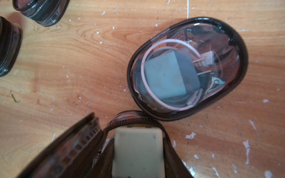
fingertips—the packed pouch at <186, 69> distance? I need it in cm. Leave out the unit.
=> 8
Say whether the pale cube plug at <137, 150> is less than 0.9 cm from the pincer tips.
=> No.
